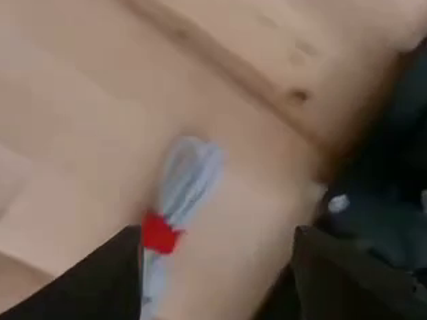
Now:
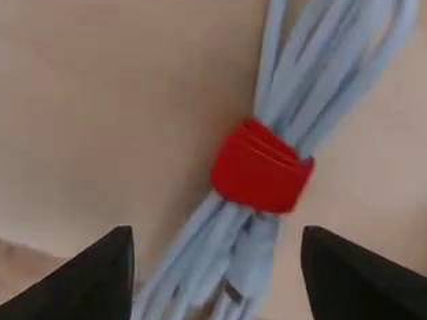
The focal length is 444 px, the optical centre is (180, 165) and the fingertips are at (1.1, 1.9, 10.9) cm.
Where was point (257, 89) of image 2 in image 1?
[158, 196]
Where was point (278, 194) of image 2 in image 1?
[166, 245]
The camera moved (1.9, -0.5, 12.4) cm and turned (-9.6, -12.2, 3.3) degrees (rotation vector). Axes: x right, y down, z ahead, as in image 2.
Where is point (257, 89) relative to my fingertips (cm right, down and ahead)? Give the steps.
In image 1: (158, 196)
Lens distortion: small
Corrected for the turn = (158, 196) rotated by (9.6, 12.2, -3.3) degrees = (253, 120)
Shift in y = 120 - 89 = 31 px
Pixels from centre = 120 - 165 = -45 px
Depth = (focal length × move down - pixels from centre × move ahead) / shift = (444 × (-0.5) - (-45) × 12.4) / 31 = (-222 - (-558)) / 31 = 336 / 31 = 10.8 cm
Right of the camera = (x - centre x) × depth / focal length = (257 - 180) × 10.8 / 444 = 1.9 cm
Down from the camera = (y - centre y) × depth / focal length = (89 - 165) × 10.8 / 444 = -1.8 cm
Offset = (right, down, depth) - fingertips = (1.9, -1.8, 10.8) - (1.1, 1.9, 10.9) = (0.8, -3.7, -0.1) cm
Would closing now pinch that exact spot? no
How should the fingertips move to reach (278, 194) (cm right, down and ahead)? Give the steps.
In image 1: (166, 245)
Lens distortion: small, but there's too little parallax to triangulate reliably
Estimated depth ≈ 10.2 cm
Right of the camera = (x - centre x) × depth / focal length = (278 - 180) × 10.2 / 444 = 2.3 cm
Down from the camera = (y - centre y) × depth / focal length = (194 - 165) × 10.2 / 444 = 0.7 cm
Offset = (right, down, depth) - fingertips = (2.3, 0.7, 10.2) - (1.1, 1.9, 10.9) = (1.2, -1.2, -0.7) cm
Would closing now pinch that exact spot? maybe
